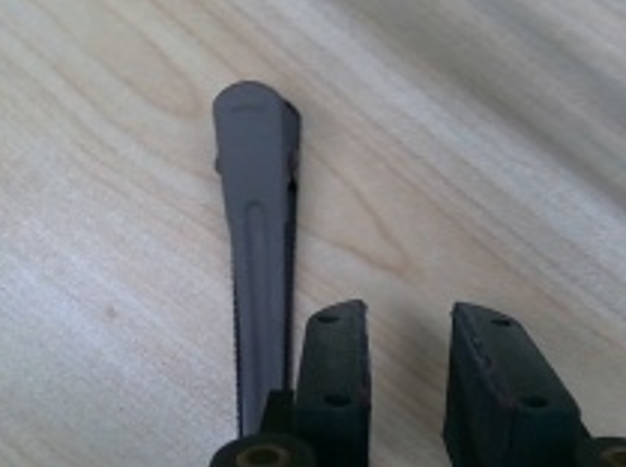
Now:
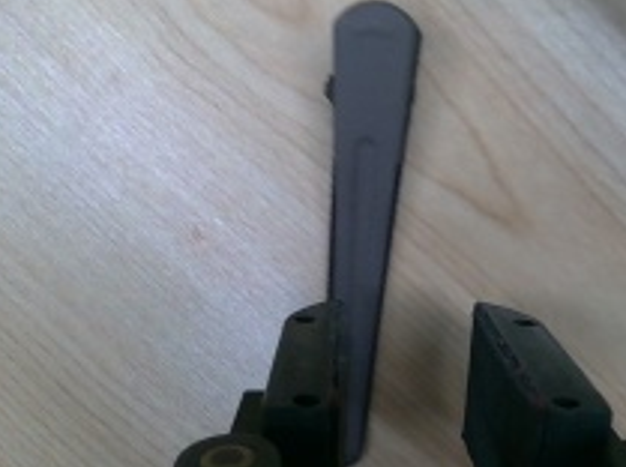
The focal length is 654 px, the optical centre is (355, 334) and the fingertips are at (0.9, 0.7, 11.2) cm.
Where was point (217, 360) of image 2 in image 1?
[134, 435]
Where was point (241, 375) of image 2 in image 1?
[161, 448]
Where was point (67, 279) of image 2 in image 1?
out of view
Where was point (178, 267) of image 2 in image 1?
[93, 345]
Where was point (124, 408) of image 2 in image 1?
out of view
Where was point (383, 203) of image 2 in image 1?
[277, 261]
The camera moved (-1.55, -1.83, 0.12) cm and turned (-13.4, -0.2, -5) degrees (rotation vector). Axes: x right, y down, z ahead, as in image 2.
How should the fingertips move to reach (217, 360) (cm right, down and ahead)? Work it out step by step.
Same point in image 1: (134, 435)
Lens distortion: small
Corrected for the turn = (134, 435) rotated by (13.4, 0.2, 5) degrees = (136, 262)
Disparity in y = 262 - 360 = -98 px
Pixels from centre = 262 - 334 = -72 px
Depth = (focal length * move down - pixels from centre * move ahead) / disparity = (654 * (-1.83) - (-72) * 0.12) / (-98) = (-1196.82 - (-8.64)) / (-98) = -1188.18 / (-98) = 12.1 cm
Right of the camera = (x - centre x) * depth / focal length = (217 - 355) * 12.1 / 654 = -2.6 cm
Down from the camera = (y - centre y) * depth / focal length = (360 - 334) * 12.1 / 654 = 0.5 cm
From the fingertips = (right, down, depth) - fingertips = (-2.6, 0.5, 12.1) - (0.9, 0.7, 11.2) = (-3.5, -0.2, 0.9) cm
Between the fingers? maybe
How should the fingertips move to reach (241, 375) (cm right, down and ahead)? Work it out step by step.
Same point in image 1: (161, 448)
Lens distortion: small
Corrected for the turn = (161, 448) rotated by (13.4, 0.2, 5) degrees = (163, 277)
Disparity in y = 277 - 375 = -98 px
Pixels from centre = 277 - 334 = -57 px
Depth = (focal length * move down - pixels from centre * move ahead) / disparity = (654 * (-1.83) - (-57) * 0.12) / (-98) = (-1196.82 - (-6.84)) / (-98) = -1189.98 / (-98) = 12.1 cm
Right of the camera = (x - centre x) * depth / focal length = (241 - 355) * 12.1 / 654 = -2.1 cm
Down from the camera = (y - centre y) * depth / focal length = (375 - 334) * 12.1 / 654 = 0.8 cm
From the fingertips = (right, down, depth) - fingertips = (-2.1, 0.8, 12.1) - (0.9, 0.7, 11.2) = (-3.0, 0.1, 0.9) cm
Between the fingers? maybe
